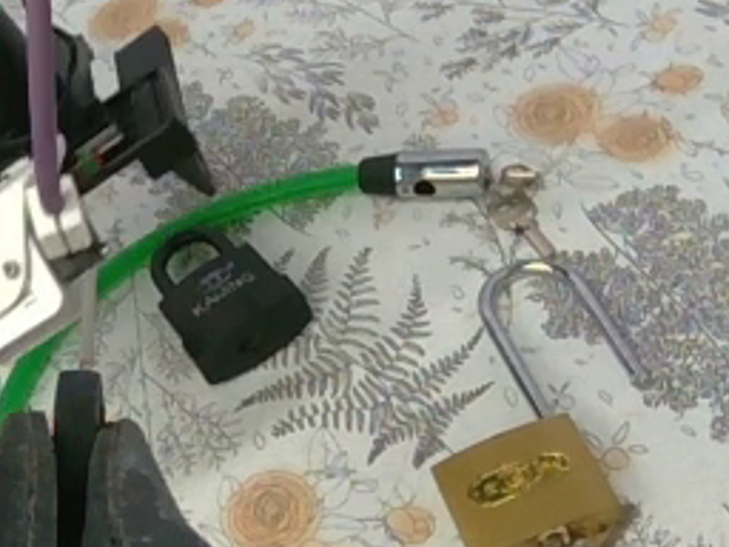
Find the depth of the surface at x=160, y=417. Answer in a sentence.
The camera is separated from the surface at x=160, y=417 by 21.8 inches.

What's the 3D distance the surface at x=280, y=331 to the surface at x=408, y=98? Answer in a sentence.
The Euclidean distance from the surface at x=280, y=331 to the surface at x=408, y=98 measures 6.2 inches.

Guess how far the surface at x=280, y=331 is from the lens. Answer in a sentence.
From the lens, the surface at x=280, y=331 is about 21.8 inches away.

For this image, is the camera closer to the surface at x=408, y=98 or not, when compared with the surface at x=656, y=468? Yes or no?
no

